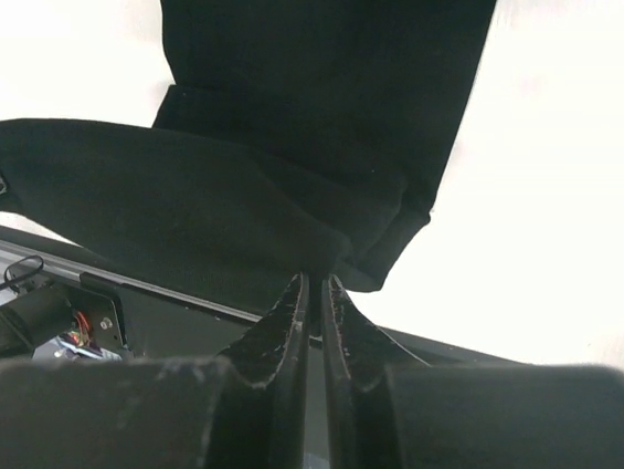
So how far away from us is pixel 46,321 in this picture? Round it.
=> 49 centimeters
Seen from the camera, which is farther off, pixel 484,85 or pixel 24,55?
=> pixel 24,55
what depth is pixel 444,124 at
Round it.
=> 27 centimeters
